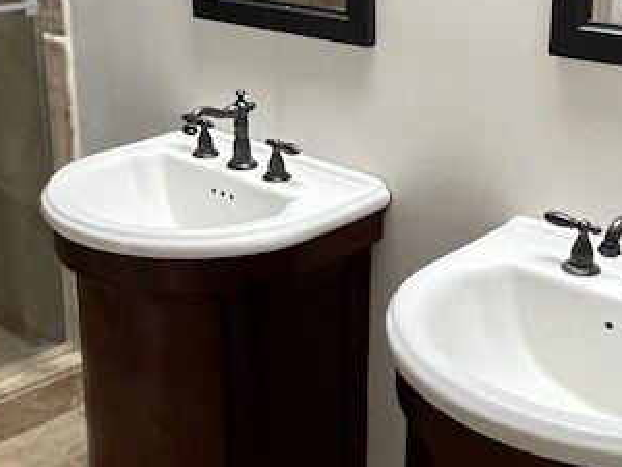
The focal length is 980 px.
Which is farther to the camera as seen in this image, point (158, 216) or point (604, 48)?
point (158, 216)

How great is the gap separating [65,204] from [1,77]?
979mm

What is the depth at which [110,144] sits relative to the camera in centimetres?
236

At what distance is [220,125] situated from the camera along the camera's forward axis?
205cm

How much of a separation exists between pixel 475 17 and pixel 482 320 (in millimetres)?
480

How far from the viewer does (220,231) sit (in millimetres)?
1548

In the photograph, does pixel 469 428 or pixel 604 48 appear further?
pixel 604 48

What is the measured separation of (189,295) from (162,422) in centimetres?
26

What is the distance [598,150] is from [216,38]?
848 millimetres

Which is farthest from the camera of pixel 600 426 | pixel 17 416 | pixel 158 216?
pixel 17 416

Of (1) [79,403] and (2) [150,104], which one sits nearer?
(2) [150,104]

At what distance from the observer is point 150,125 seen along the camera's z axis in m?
2.21

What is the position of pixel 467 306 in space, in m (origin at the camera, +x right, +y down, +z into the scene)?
(0.22, 0.10, 1.41)

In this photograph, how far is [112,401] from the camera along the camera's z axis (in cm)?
175

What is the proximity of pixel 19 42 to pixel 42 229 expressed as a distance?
496 millimetres

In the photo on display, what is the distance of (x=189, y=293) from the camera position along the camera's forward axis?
5.12ft

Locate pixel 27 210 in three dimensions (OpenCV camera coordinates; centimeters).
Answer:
(-75, -6, 260)

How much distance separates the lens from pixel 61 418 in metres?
2.57

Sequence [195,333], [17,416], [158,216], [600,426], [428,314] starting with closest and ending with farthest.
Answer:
[600,426] → [428,314] → [195,333] → [158,216] → [17,416]

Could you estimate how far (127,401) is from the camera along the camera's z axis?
1715 millimetres

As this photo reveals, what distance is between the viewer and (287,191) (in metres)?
1.75

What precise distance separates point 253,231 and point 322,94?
0.39 metres

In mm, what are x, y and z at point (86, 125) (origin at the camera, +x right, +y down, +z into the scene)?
(-557, -267, 2410)
